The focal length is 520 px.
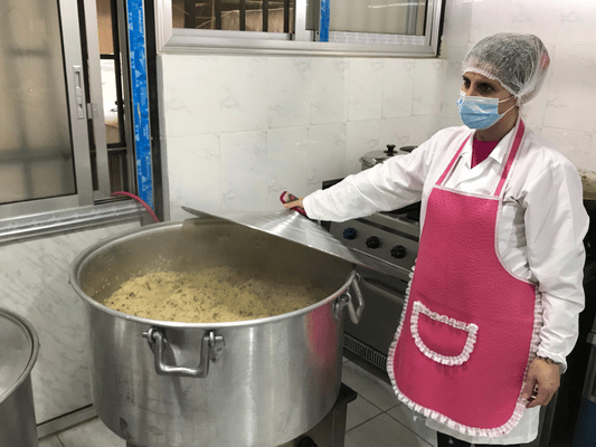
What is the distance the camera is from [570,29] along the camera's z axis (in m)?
2.09

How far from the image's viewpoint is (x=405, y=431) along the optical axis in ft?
6.76

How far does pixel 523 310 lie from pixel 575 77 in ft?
4.26

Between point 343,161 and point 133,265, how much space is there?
42.1 inches

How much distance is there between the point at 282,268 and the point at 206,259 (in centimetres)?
27

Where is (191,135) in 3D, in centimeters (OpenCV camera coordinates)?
(-38, -31, 187)

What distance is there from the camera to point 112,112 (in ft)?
6.15

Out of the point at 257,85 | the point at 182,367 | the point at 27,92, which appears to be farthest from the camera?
the point at 257,85

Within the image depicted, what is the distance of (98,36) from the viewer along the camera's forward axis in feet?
5.87

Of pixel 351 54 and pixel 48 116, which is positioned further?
pixel 351 54

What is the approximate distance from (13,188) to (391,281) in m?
1.39

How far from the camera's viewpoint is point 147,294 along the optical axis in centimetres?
166

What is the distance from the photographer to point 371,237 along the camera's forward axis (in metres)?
2.04

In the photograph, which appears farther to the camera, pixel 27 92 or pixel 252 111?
pixel 252 111

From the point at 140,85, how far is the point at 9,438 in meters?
1.16

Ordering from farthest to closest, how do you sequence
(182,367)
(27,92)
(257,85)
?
(257,85) > (27,92) > (182,367)

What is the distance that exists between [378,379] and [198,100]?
1438 mm

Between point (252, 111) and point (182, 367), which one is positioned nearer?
point (182, 367)

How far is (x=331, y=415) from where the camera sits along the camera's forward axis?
1587 millimetres

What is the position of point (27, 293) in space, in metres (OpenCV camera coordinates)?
(-0.92, 0.24, 1.77)

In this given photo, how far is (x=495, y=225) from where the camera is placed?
3.96 feet

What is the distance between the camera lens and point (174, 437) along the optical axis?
1.26 m

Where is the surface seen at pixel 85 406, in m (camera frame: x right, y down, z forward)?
(-0.82, 0.71, 2.02)
